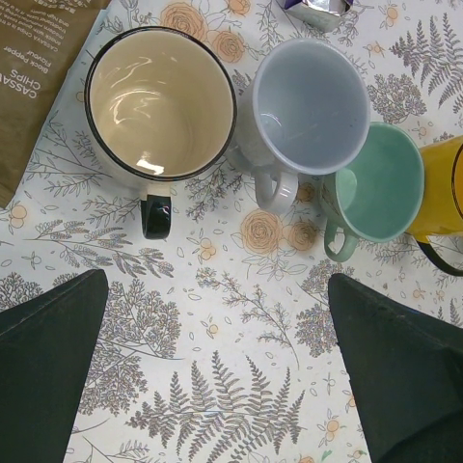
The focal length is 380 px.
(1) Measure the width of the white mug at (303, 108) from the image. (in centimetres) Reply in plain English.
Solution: roughly 7.7 cm
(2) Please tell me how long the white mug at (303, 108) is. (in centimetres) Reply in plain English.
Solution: Probably 11.9 cm.
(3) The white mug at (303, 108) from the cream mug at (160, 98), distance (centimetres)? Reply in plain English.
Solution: Roughly 10.7 cm in a straight line.
